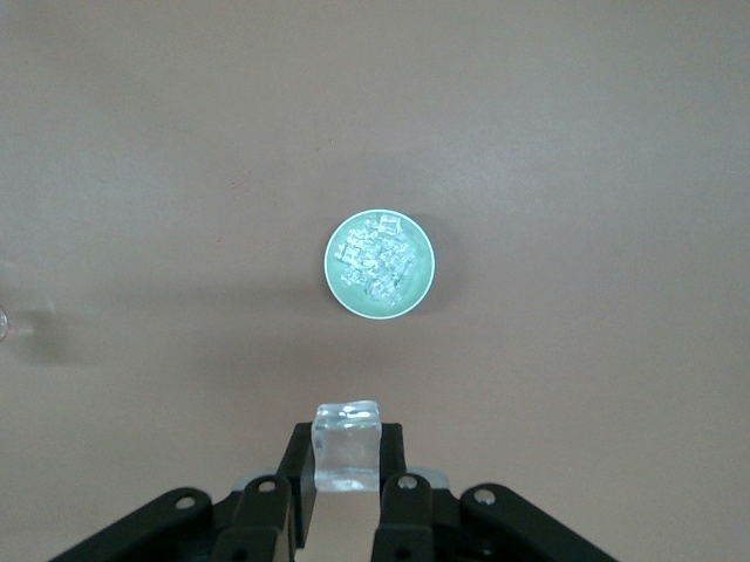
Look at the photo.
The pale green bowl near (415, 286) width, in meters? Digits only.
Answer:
0.135
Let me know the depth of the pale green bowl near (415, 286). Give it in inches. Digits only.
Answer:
22.5
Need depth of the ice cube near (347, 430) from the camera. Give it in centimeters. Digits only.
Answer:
14.7
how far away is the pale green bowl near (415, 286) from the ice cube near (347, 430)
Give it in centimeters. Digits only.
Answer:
43.1
